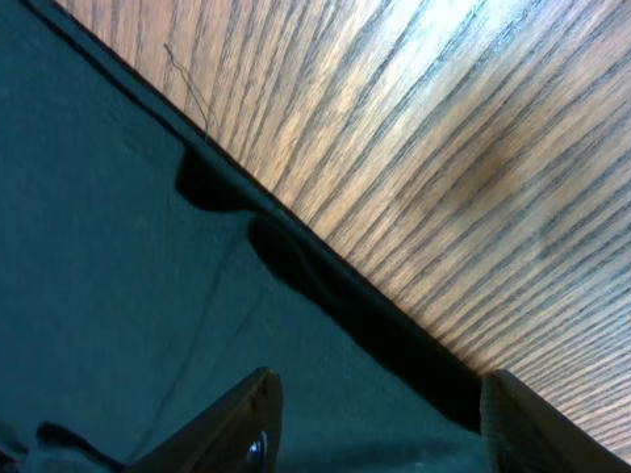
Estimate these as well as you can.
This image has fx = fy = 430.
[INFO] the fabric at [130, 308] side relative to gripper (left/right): Left
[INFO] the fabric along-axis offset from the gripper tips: 12.1 cm
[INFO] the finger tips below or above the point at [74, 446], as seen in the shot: Above
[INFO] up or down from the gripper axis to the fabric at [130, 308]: Down
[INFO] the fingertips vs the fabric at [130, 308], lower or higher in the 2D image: Lower
